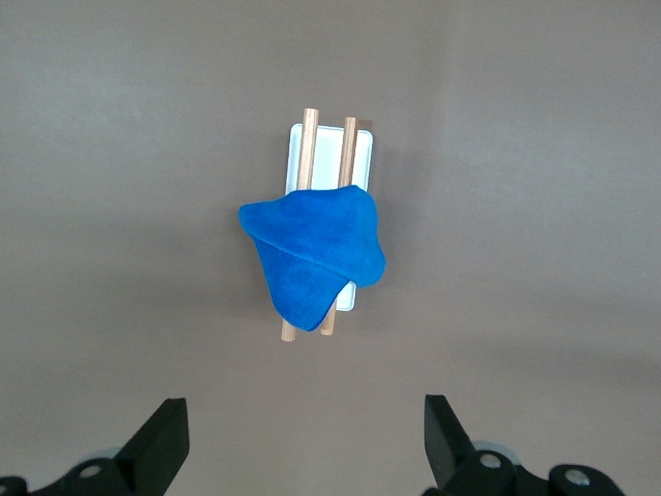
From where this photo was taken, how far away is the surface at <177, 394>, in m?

0.579

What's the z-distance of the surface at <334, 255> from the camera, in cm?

41.1

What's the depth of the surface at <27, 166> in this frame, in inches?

20.9

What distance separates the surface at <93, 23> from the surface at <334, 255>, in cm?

43.3

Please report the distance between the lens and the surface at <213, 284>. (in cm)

55.3

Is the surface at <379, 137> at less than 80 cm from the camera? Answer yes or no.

yes

